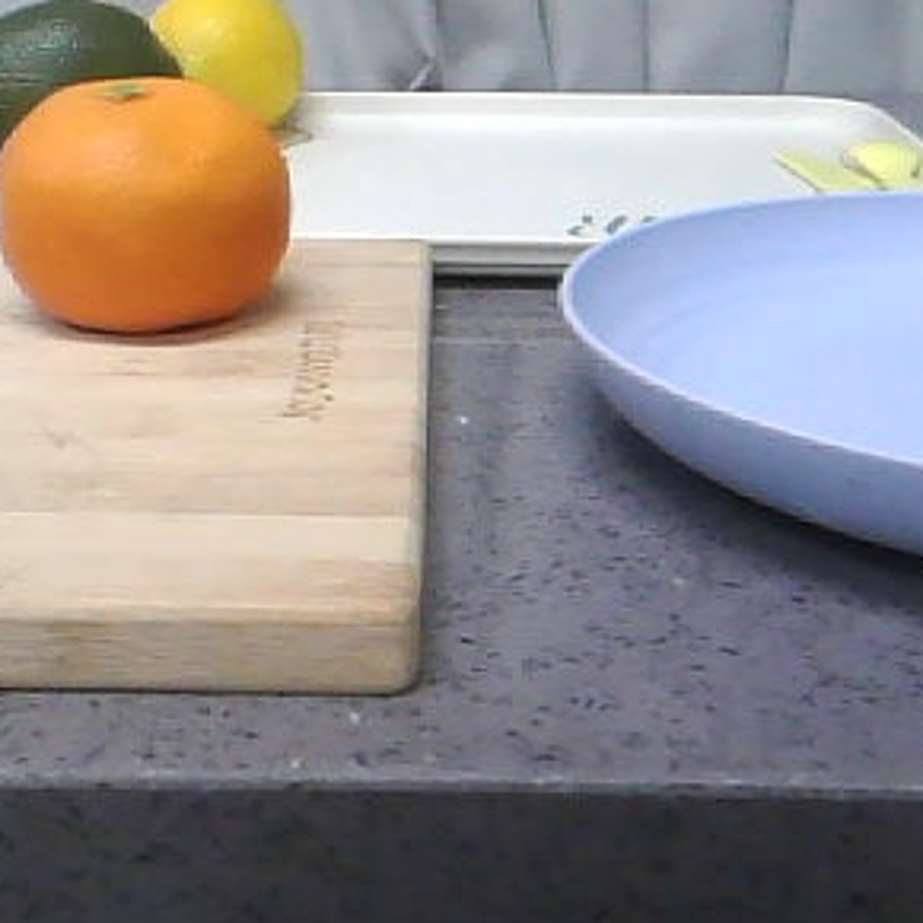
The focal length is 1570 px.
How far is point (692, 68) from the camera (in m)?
0.82
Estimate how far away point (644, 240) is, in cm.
42.6
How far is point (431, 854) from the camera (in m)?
0.25
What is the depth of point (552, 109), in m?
0.71
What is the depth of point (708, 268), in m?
0.44
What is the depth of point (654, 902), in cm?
25.1
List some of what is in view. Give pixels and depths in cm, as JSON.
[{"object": "orange fruit", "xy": [125, 205], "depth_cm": 36.2}, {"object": "yellow plastic spoon", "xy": [886, 163], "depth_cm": 60.1}, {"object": "dark green lime", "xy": [23, 55], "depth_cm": 58.4}, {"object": "yellow lemon", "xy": [224, 36], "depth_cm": 63.8}]
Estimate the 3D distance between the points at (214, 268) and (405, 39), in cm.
48.4
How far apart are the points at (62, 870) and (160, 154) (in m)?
0.18
